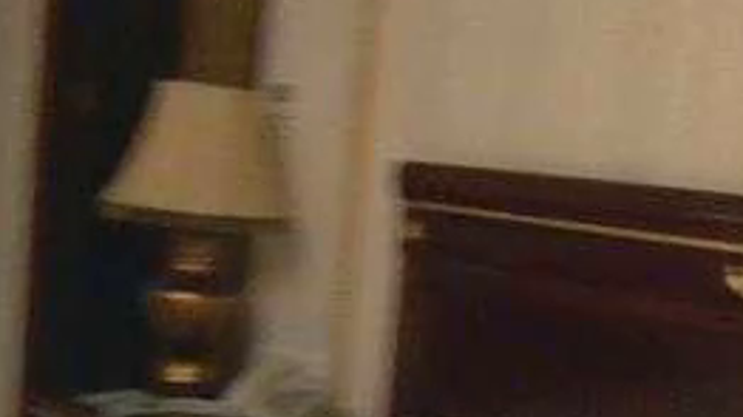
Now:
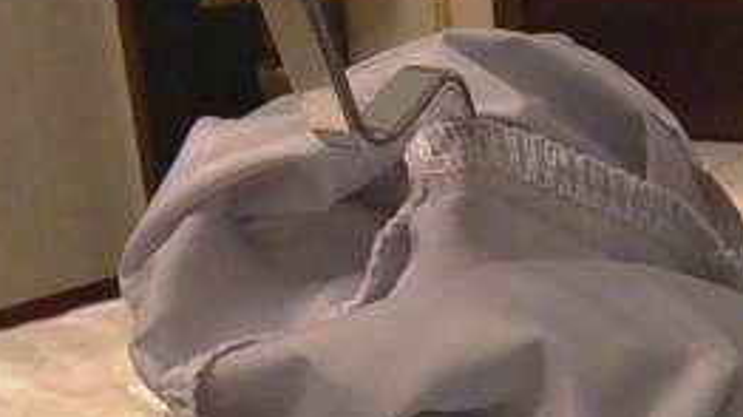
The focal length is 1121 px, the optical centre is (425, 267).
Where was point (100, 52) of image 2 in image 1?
[0, 224]
